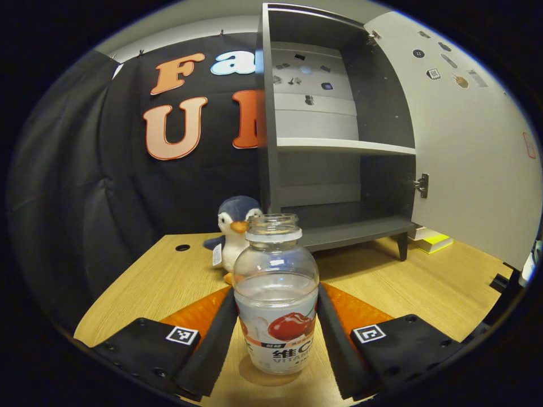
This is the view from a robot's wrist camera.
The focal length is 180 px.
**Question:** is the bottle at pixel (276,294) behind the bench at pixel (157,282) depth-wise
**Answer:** No.

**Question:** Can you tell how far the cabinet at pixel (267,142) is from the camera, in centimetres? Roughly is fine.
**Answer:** Approx. 28 centimetres.

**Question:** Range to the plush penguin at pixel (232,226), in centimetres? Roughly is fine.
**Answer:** Approx. 37 centimetres.

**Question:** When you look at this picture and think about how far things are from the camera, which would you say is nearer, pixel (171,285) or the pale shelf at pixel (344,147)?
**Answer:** The pale shelf at pixel (344,147).

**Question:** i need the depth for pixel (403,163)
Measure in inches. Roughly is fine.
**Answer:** Approx. 14 inches.

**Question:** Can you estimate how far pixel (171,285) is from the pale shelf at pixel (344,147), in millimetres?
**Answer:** Approx. 546 millimetres.

